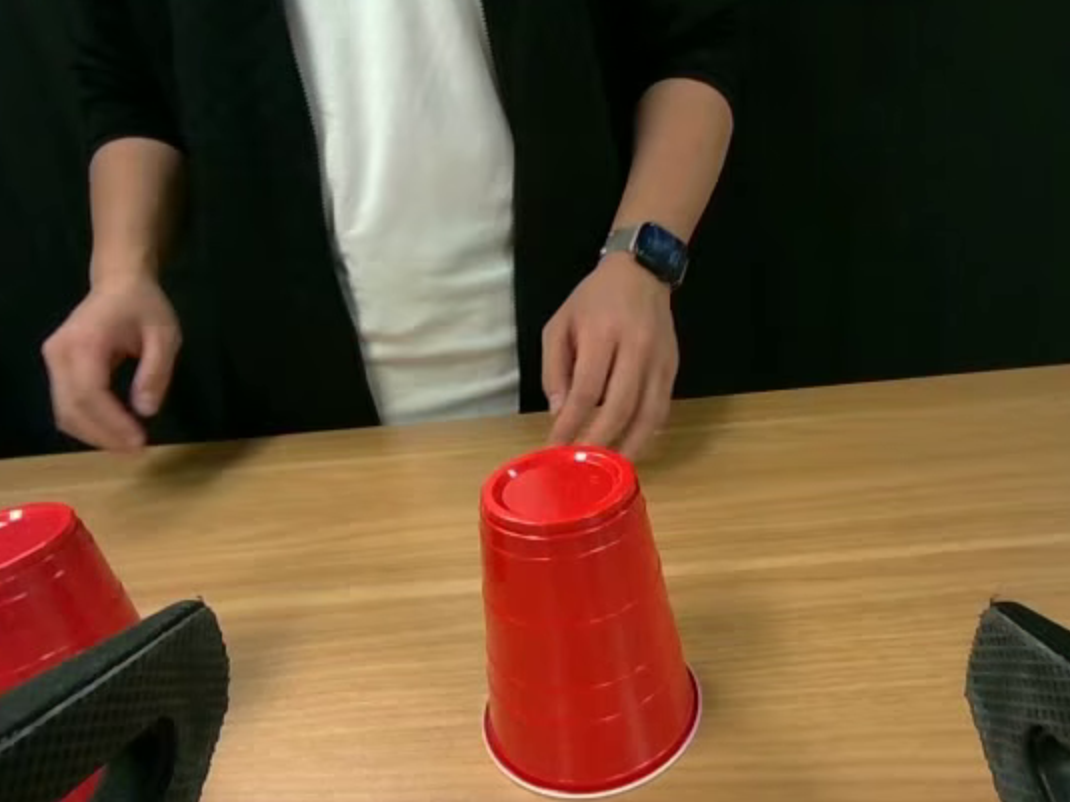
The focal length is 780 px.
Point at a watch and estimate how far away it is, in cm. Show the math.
Location: (657, 249)
Endpoints: (614, 232), (686, 267)
Size in pixels = sqrt((686 - 614)^2 + (267 - 232)^2) = 80 px
Physical size: about 5.7 cm
Depth = focal length * physical size / size in pixels = 780 * 5.7 / 80 = 55.6 cm
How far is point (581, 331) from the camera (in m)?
0.517
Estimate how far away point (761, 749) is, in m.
0.312
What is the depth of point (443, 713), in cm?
35.0
